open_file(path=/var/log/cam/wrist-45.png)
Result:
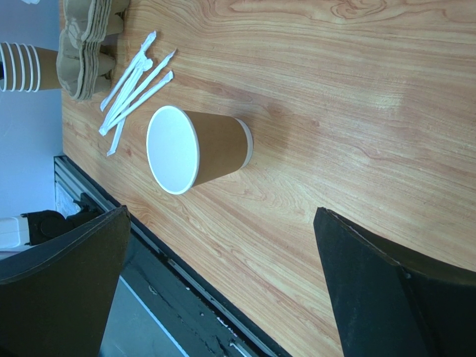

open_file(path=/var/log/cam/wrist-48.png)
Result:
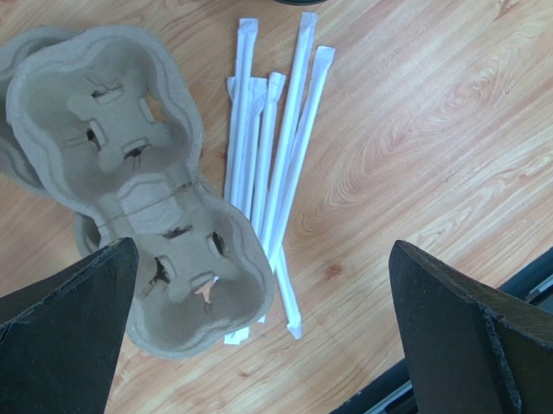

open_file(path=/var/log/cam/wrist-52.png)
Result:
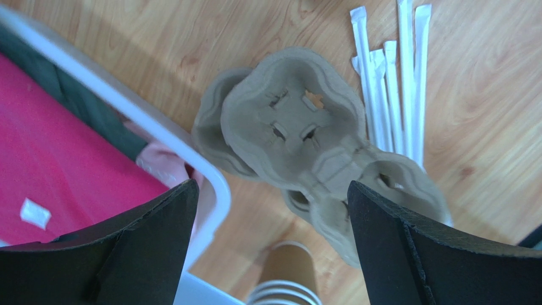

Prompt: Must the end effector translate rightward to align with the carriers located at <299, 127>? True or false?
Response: true

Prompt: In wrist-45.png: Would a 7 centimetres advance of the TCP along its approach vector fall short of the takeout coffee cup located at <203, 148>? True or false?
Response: true

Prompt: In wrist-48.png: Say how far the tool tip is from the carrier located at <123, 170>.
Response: roughly 18.9 centimetres

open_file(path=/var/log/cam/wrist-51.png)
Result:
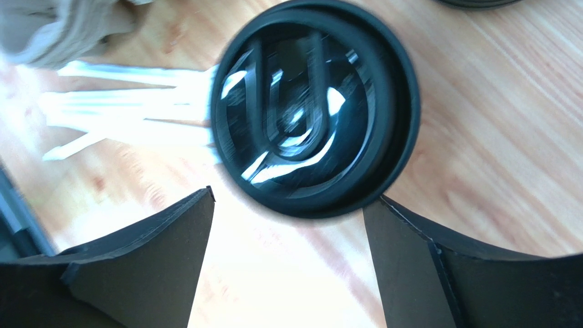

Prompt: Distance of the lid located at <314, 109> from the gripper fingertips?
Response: roughly 5.9 centimetres

